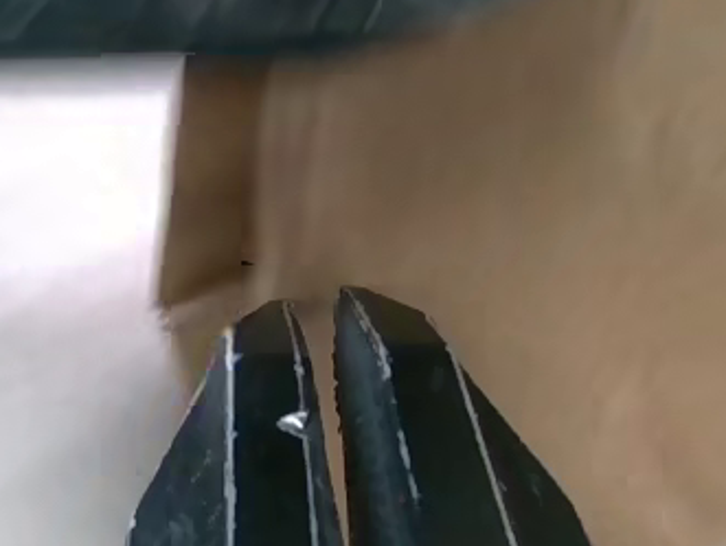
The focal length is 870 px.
### Which is further into the scene, point (525, 507) or point (624, 73)?
Point (624, 73)

### Give me the range from the camera to point (507, 58). Use millimetres.
92 mm

### If you stretched a string from point (507, 58) straight to point (659, 110), how long would it be in millimetres?
16 mm

### How far is point (659, 110) from where the picture was taken in millimetres?
91 mm

### In this image, which is closer: point (435, 253) or point (222, 408)?
Point (222, 408)

### Distance of point (349, 242) from the lens in millimetres?
104 mm

### How far do you reckon point (222, 408) is from point (525, 507) in millimetres?
24 mm

